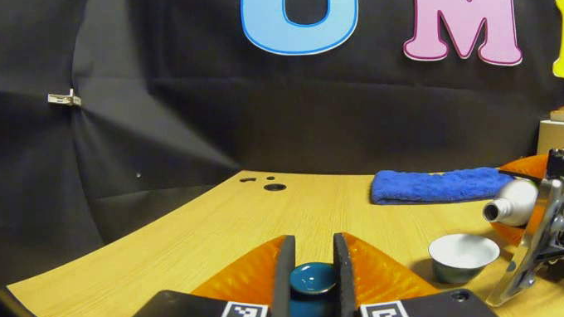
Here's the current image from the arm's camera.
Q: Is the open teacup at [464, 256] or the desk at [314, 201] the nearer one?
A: open teacup
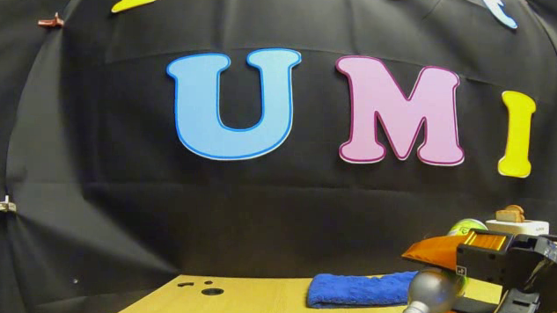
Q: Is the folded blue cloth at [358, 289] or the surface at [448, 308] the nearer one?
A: surface at [448, 308]
